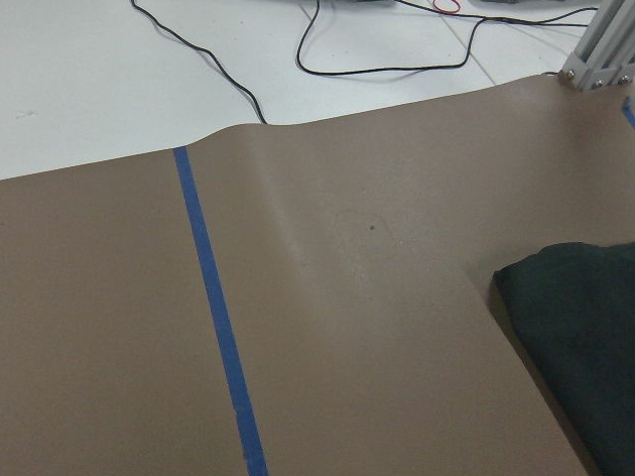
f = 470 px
> How far is the spot at pixel [270, 368] from where the picture was taken?
Depth: 11 in.
> Say which is more distant from the camera: the spot at pixel [132, 251] or the spot at pixel [247, 437].
That's the spot at pixel [132, 251].
> What's the distance to the spot at pixel [212, 407] from the camera position?
Roughly 11 in from the viewpoint.
> What depth would a depth sensor at the camera report for the spot at pixel [177, 286]?
Its depth is about 12 in.
